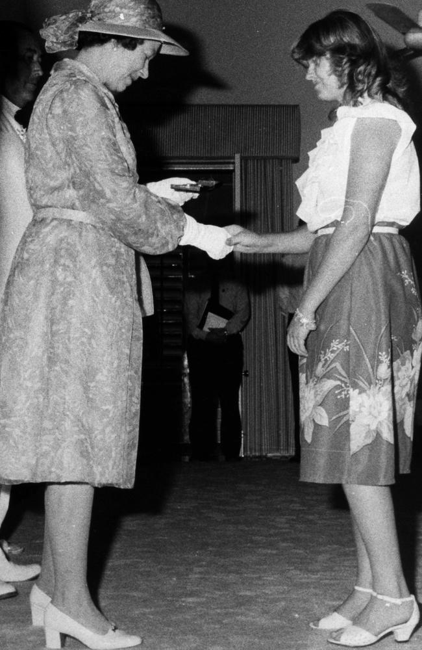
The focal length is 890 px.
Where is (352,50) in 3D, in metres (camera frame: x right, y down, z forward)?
(0.30, -0.57, 1.87)

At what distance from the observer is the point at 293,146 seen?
5742 millimetres

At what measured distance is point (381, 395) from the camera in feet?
6.03

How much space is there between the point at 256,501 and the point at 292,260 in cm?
210

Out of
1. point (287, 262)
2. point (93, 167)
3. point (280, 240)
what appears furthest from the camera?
point (287, 262)

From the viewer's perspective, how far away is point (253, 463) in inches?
207

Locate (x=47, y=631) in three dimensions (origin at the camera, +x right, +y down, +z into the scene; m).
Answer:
(-0.34, 0.64, 1.87)

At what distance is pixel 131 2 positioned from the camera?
1947 mm

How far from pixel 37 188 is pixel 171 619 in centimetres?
104

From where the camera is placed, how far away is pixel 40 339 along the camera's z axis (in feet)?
6.05

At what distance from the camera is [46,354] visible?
1.84 meters

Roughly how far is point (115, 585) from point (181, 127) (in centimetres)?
386

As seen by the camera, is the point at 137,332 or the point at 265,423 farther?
the point at 265,423

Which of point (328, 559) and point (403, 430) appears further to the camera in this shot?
point (328, 559)

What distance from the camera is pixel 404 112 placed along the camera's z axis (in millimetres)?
1896

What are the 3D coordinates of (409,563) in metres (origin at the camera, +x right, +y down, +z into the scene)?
(0.60, 0.71, 2.68)

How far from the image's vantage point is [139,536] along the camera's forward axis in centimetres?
312

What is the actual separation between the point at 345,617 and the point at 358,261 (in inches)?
31.3

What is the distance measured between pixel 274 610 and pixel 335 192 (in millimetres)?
1033

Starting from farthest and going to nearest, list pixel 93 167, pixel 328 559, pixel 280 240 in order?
pixel 328 559
pixel 280 240
pixel 93 167

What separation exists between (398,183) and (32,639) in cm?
126

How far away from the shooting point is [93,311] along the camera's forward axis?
6.05 feet

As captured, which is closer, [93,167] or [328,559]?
[93,167]
